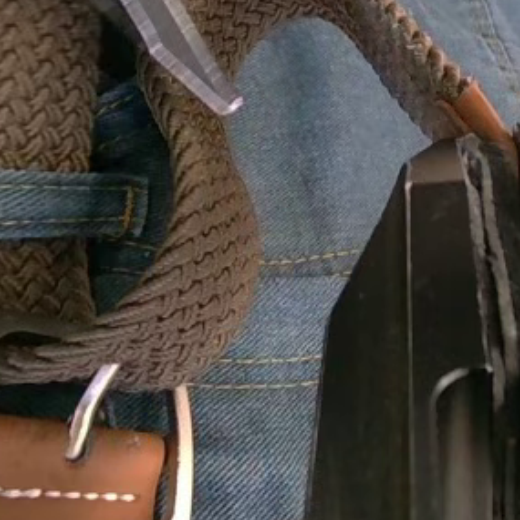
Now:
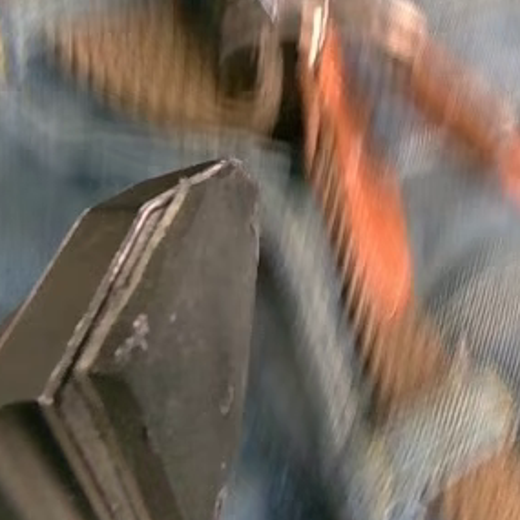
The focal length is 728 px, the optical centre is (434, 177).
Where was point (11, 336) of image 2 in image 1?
on the gripper
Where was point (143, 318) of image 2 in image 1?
on the gripper
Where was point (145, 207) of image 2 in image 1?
on the gripper
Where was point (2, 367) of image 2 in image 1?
on the gripper
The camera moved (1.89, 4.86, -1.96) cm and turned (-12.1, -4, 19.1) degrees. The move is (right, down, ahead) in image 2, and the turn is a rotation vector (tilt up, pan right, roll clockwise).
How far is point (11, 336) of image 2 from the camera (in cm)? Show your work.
Same point in image 1: it moves with the camera, so can't triangulate
Estimated depth ≈ 6.3 cm
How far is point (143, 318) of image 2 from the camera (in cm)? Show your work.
Same point in image 1: it moves with the camera, so can't triangulate
Estimated depth ≈ 6.5 cm
